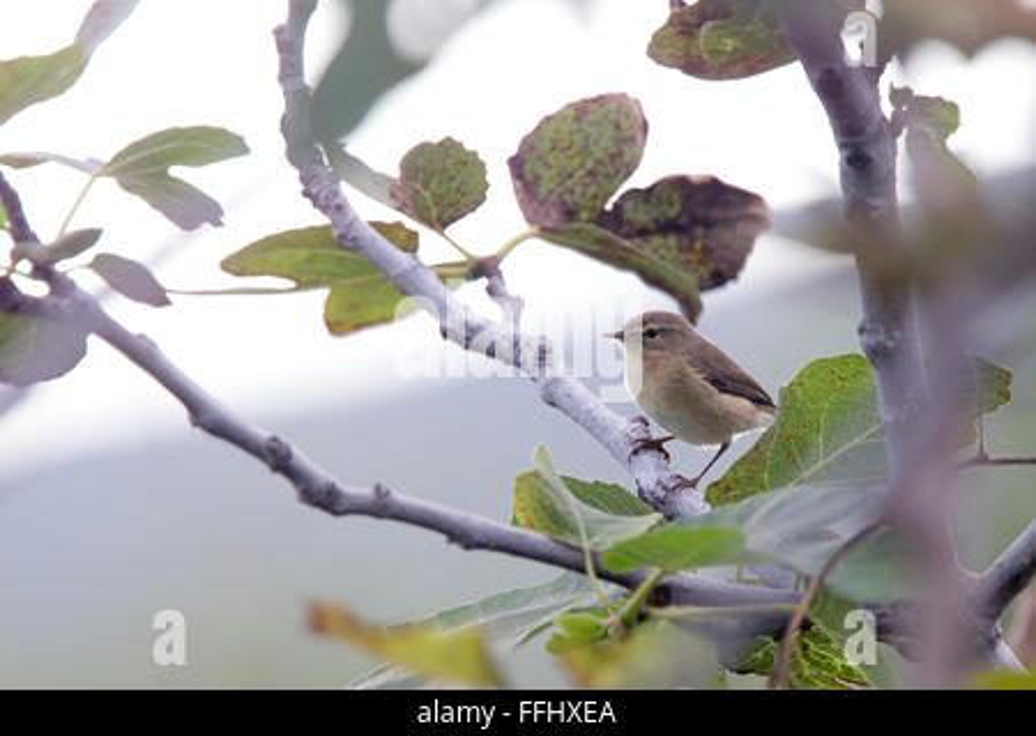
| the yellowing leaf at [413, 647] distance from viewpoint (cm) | 52.6 |
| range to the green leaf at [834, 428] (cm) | 69.2 |
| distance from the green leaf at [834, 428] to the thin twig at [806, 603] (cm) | 12.5 |
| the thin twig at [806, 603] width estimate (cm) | 0.3 |
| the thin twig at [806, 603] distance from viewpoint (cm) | 58.3 |
